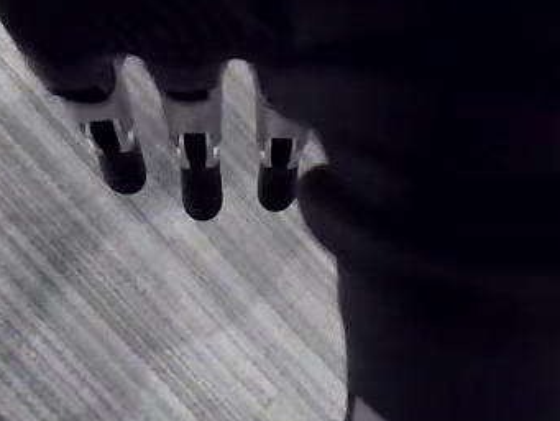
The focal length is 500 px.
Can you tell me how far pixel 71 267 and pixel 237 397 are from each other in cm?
23.7

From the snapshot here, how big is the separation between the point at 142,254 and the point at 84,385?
0.505ft

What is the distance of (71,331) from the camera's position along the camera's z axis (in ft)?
1.669

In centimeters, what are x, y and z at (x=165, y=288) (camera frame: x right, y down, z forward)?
(-13.2, 9.0, 55.5)

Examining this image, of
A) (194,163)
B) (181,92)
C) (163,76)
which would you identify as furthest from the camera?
(194,163)

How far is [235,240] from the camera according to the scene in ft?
1.970

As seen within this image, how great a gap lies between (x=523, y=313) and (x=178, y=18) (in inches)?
2.48

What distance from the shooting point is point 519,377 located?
73mm

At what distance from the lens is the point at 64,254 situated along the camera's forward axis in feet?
1.733

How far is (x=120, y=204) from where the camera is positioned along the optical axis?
22.23 inches

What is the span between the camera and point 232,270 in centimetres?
58.9

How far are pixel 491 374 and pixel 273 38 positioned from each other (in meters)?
0.058

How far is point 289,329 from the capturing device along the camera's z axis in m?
0.600

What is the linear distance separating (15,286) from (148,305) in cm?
13.7

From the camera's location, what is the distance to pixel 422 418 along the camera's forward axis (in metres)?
0.083

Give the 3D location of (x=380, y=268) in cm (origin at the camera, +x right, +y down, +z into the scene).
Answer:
(1.4, 0.8, 7.1)

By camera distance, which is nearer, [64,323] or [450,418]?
[450,418]

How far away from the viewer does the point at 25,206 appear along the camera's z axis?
20.81 inches

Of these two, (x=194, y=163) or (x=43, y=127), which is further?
(x=43, y=127)

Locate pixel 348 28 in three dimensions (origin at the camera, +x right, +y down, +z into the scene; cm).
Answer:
(0.7, -2.0, 5.8)

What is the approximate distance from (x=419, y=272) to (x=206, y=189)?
14.3 cm

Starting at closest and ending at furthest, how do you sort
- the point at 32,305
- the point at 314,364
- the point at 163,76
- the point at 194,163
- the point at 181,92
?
1. the point at 163,76
2. the point at 181,92
3. the point at 194,163
4. the point at 32,305
5. the point at 314,364

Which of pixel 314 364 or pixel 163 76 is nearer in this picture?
pixel 163 76
